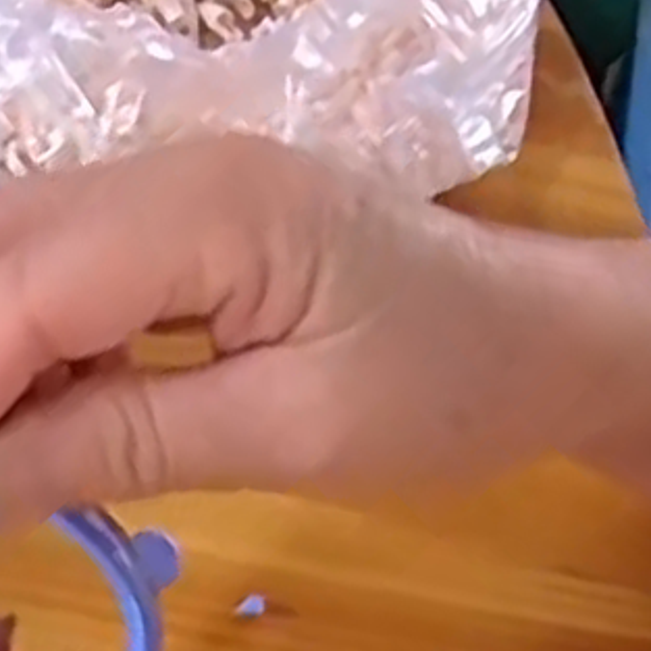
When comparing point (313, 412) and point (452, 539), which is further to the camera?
point (452, 539)

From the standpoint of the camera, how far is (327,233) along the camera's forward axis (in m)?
0.201

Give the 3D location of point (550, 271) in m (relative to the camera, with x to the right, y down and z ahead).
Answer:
(0.038, -0.009, 0.227)

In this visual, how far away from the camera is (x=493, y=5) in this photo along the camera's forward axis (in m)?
0.405

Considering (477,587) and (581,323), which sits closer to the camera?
(581,323)

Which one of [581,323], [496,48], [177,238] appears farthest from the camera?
[496,48]

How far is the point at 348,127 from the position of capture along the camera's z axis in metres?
0.382

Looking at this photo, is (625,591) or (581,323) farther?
(625,591)

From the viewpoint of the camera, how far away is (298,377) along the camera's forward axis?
203mm

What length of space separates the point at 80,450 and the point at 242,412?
25 millimetres

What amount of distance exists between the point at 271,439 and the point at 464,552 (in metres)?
0.136

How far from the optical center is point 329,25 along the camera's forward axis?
15.11 inches

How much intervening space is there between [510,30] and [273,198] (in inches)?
9.12

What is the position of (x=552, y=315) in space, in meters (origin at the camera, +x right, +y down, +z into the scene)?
(0.038, -0.002, 0.224)

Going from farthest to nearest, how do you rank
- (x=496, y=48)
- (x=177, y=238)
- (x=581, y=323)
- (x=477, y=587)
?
(x=496, y=48) → (x=477, y=587) → (x=581, y=323) → (x=177, y=238)

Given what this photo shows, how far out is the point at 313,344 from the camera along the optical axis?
0.202 m

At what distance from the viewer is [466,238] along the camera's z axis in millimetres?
221

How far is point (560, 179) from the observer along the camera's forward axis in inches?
16.49

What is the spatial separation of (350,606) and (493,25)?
0.586 ft

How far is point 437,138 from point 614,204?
2.82 inches

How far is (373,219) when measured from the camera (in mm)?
207

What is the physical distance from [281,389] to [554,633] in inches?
5.72

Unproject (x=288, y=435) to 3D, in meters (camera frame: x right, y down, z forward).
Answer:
(-0.006, 0.017, 0.205)
